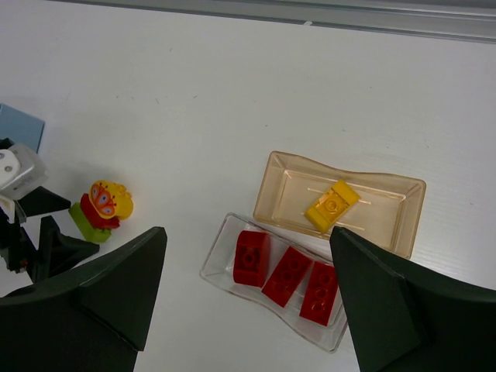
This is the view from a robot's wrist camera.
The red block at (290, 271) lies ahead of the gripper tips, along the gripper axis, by 7.5 centimetres.
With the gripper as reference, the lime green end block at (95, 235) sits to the left.
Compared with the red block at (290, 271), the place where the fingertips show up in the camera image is higher.
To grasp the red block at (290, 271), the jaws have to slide right.
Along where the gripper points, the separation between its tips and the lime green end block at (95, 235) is 15.4 centimetres.
